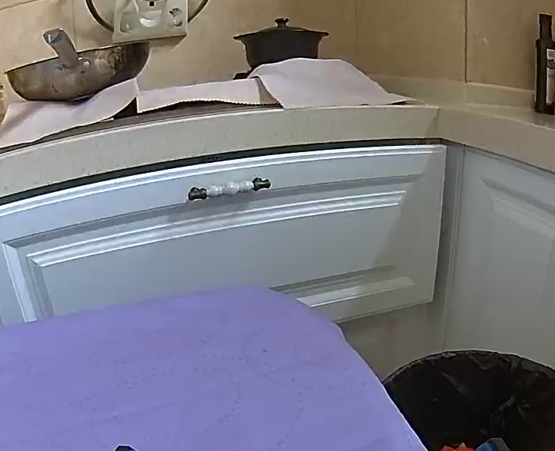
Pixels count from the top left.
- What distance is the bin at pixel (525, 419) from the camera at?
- 0.453 metres
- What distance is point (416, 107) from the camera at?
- 0.774 metres
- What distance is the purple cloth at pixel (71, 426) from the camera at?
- 0.306 metres
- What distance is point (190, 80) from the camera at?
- 1.192 metres
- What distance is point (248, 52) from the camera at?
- 0.974 metres
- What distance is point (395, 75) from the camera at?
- 1.134 metres
